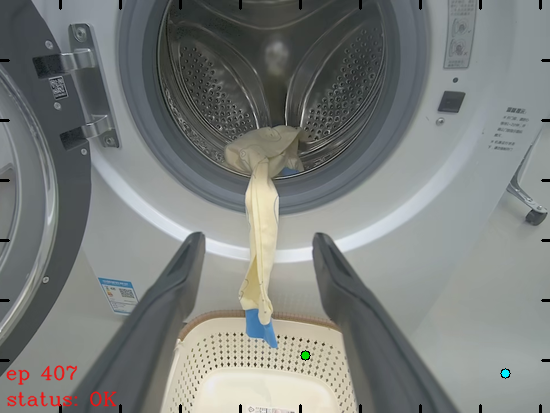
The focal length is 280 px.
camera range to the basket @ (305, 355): 19 inches
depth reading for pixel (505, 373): 21 inches
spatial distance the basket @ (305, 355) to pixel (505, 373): 16 inches
